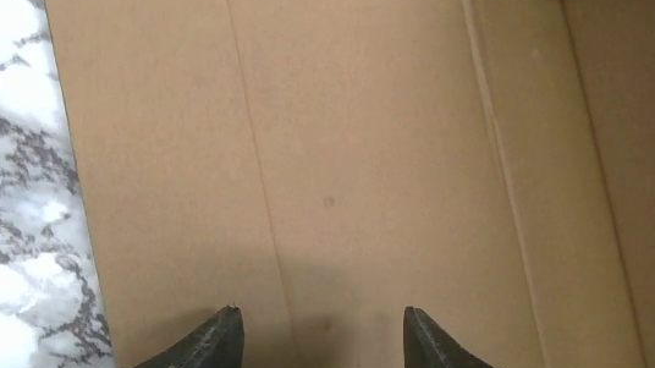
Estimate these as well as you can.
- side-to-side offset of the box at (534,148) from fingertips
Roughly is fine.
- Right by 0.08 meters
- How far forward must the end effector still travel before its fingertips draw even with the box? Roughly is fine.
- Approximately 0.08 meters
